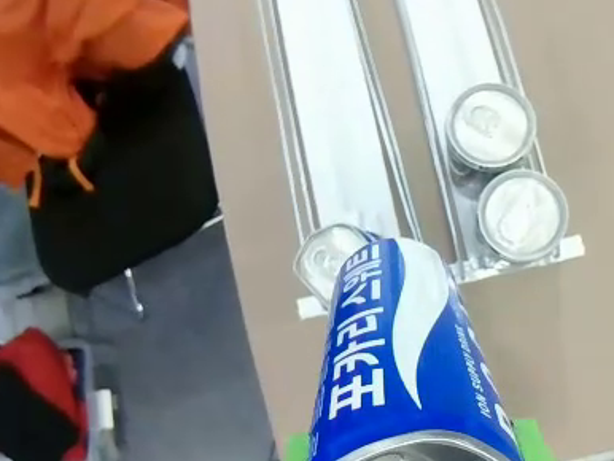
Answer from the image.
Edge to edge, how wide is the can near [524, 207]? (Unit: centimetres) A rough figure will do. Digits only. 5
From this vantage point, how far off is the can near [524, 207]? (Unit: centimetres) A rough figure will do. Digits only. 34
